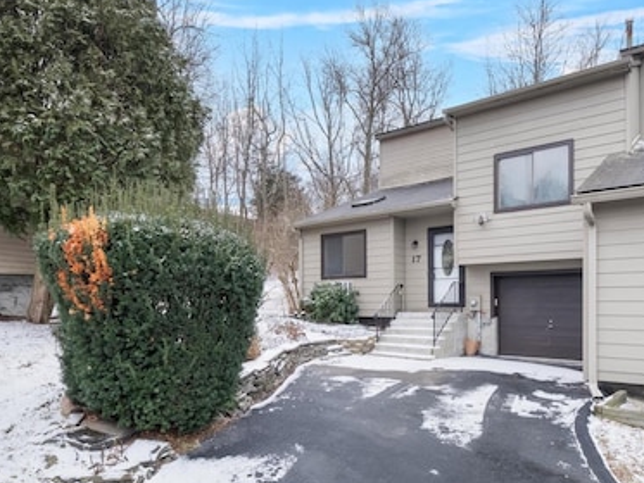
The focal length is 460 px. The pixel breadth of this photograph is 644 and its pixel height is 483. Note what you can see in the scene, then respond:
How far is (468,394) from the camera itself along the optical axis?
6427 mm

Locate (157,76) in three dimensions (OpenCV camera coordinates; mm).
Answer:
(-3155, -3146, 9608)

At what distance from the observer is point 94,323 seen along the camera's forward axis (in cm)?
440

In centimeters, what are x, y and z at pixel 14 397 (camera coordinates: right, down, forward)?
(-352, 183, 538)

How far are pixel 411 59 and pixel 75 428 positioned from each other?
67.6ft

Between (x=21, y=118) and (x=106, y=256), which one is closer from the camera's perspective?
(x=106, y=256)

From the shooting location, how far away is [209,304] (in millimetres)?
4767

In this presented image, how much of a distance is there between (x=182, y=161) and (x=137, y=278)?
6.35m

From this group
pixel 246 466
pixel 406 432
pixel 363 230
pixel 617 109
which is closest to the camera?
pixel 246 466

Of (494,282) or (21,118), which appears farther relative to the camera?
(494,282)

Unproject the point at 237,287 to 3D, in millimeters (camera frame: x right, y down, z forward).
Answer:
(-888, 513, 4952)

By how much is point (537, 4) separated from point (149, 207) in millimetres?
20923

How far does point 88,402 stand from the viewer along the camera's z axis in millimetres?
4546

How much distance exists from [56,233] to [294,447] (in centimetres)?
319

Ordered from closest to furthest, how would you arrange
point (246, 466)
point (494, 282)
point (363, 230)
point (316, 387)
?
point (246, 466) → point (316, 387) → point (494, 282) → point (363, 230)

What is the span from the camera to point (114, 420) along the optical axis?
4626 mm

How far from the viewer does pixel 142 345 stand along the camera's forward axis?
4.42m

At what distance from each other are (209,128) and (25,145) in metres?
13.2

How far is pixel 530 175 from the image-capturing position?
8954 mm

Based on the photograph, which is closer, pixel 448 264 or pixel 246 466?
pixel 246 466

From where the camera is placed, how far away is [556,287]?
8.96 meters

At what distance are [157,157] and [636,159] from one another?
841cm

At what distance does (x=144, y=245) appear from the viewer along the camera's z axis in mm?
4427
